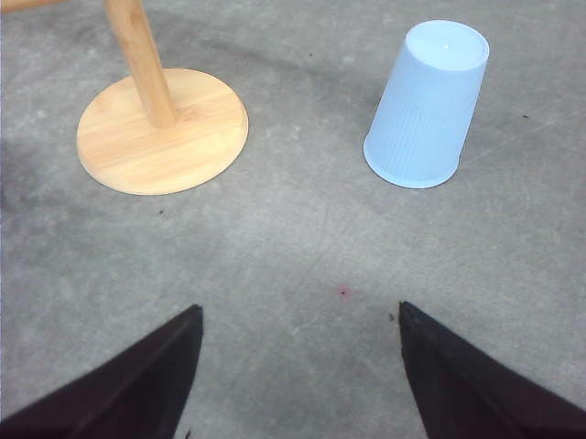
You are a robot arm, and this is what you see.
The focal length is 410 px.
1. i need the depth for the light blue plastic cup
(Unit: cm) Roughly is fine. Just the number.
31
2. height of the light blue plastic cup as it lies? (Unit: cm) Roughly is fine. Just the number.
11
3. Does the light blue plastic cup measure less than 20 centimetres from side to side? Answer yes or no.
Yes.
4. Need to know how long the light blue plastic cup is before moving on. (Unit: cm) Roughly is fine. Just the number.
13
